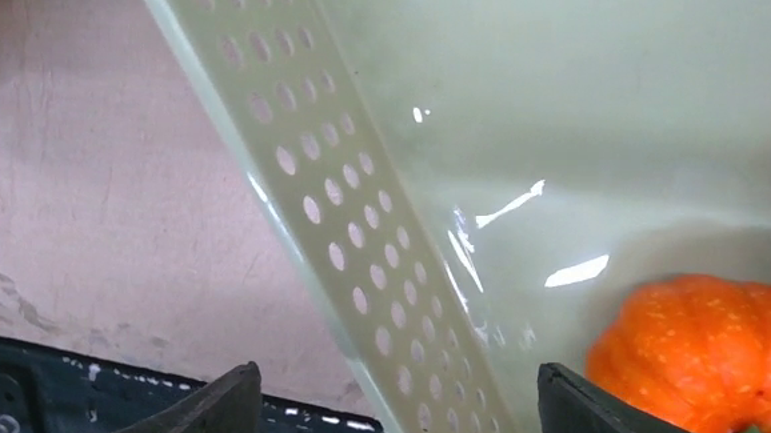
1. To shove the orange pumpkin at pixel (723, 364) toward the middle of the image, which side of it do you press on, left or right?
right
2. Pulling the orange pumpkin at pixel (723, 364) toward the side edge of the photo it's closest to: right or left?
right
